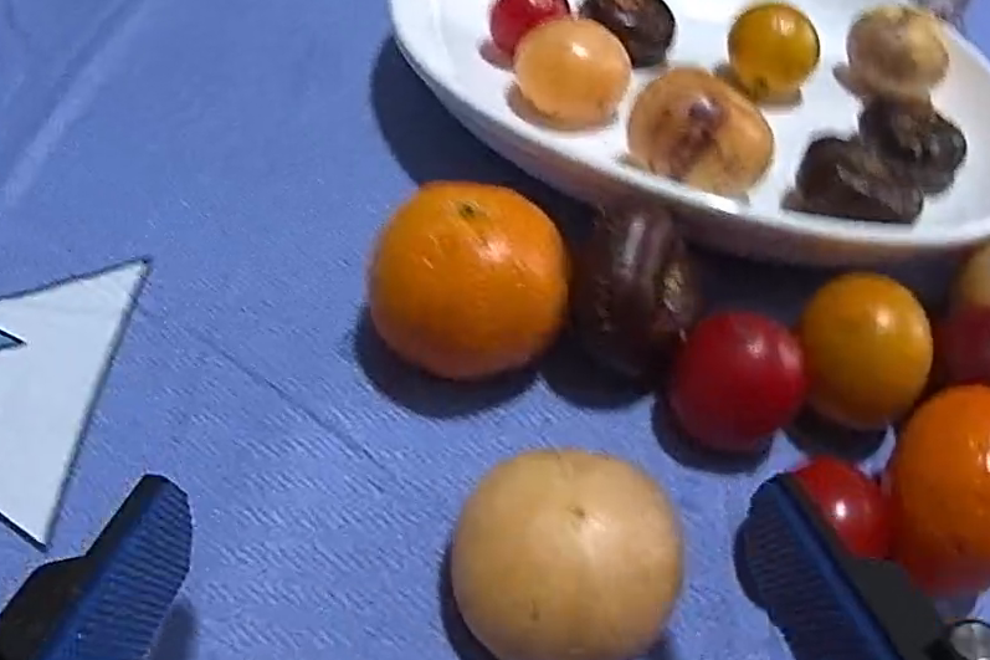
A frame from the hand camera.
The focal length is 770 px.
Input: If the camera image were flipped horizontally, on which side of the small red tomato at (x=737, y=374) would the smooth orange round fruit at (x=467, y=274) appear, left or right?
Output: Right
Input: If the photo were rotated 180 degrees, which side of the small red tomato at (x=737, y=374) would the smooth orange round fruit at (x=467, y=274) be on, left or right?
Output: Right
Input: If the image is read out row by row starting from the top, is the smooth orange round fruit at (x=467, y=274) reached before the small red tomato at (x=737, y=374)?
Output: Yes
